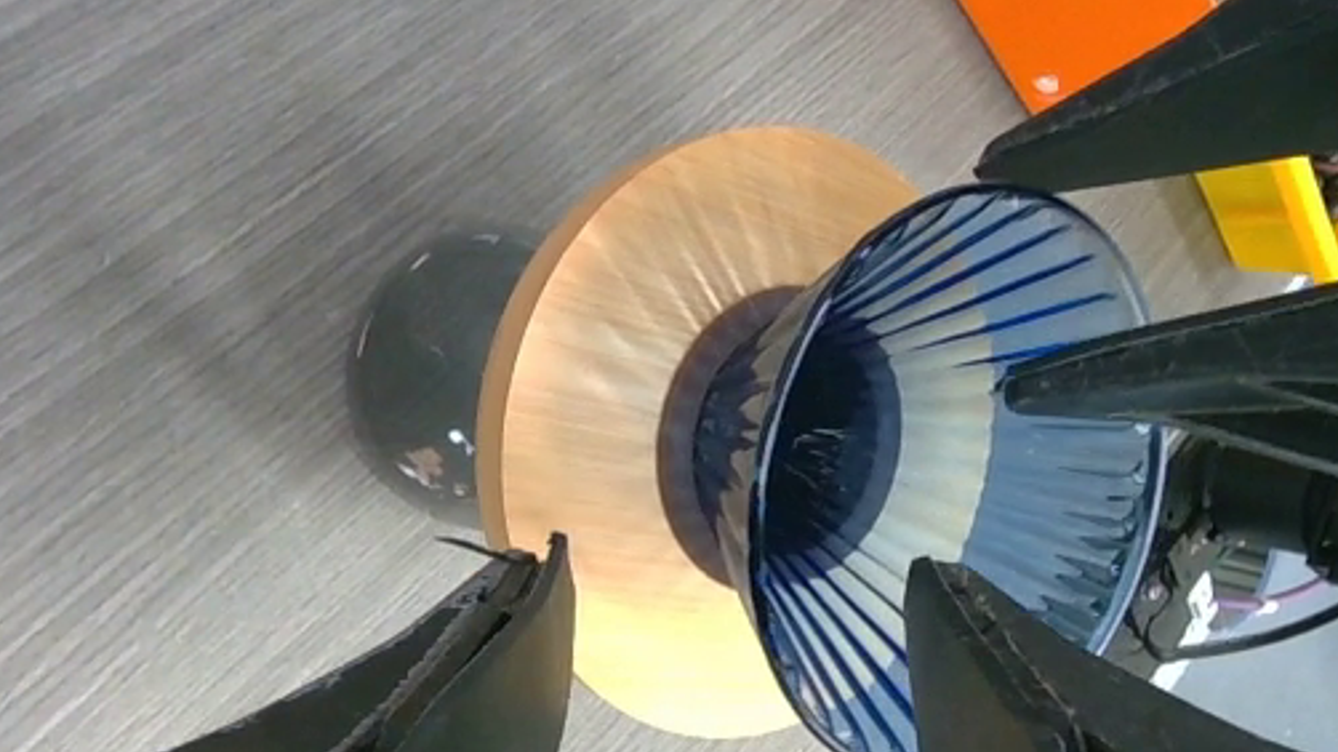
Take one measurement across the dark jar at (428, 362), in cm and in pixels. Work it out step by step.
Real span ≈ 7.8 cm
Opposite edges: (401, 493), (456, 230)
Apparent span = sqrt((456 - 401)^2 + (493 - 230)^2) = 269 px
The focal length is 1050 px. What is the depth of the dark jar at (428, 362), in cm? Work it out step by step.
Depth = focal length * real span / apparent span = 1050 * 7.8 / 269 = 30.4 cm
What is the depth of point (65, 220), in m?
0.244
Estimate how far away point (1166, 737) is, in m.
0.081
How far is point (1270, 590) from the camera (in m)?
0.644
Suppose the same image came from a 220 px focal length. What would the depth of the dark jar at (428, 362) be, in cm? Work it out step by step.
Depth = focal length * real span / apparent span = 220 * 7.8 / 269 = 6.4 cm
